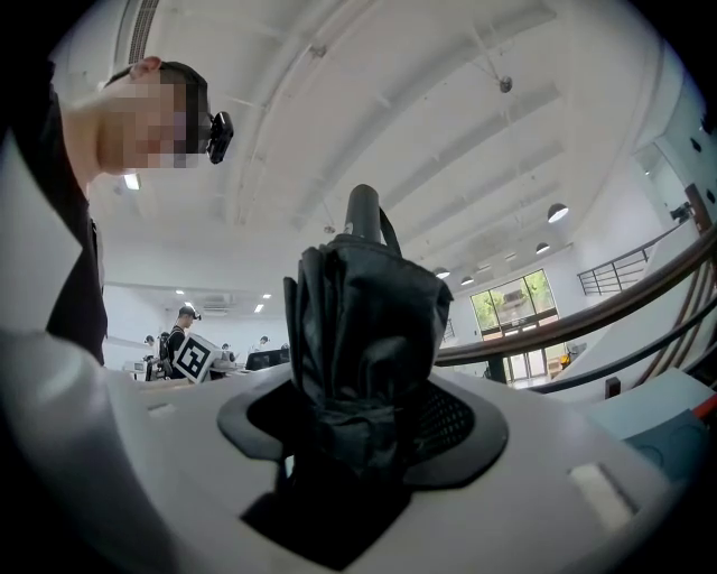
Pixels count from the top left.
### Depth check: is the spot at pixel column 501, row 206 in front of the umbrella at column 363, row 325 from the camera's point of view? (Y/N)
N

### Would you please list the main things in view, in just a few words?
Folded umbrella, people, curved railing, windows, hanging lamps

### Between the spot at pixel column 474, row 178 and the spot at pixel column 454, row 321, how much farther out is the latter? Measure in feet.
12.6 feet

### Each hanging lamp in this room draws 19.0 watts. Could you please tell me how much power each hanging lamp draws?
Each hanging lamp draws 19.0 watts.

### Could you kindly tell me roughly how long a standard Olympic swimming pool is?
A standard Olympic swimming pool is 50 metres long.

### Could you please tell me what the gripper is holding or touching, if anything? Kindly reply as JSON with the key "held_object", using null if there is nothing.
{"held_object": "folded black umbrella"}

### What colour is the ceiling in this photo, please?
White

